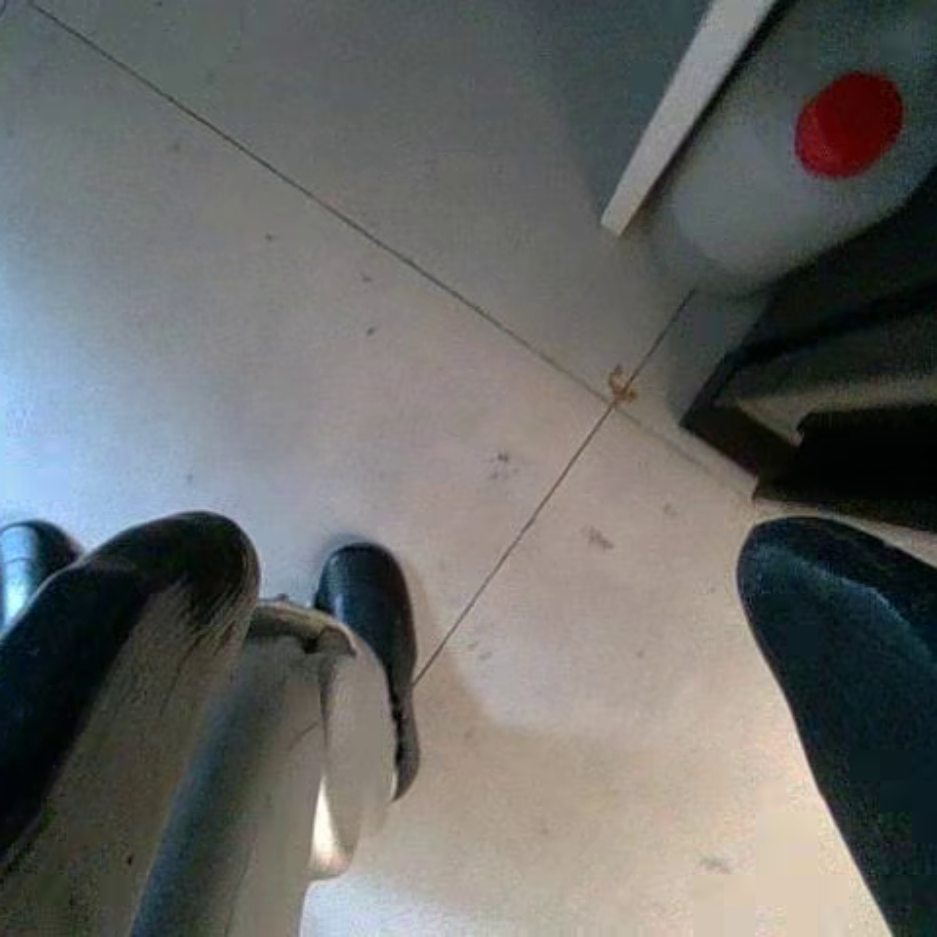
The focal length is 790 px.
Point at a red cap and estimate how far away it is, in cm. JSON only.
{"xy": [846, 120], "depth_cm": 39.6}
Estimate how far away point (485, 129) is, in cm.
60.2
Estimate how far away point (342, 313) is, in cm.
62.0
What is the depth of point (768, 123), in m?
0.424
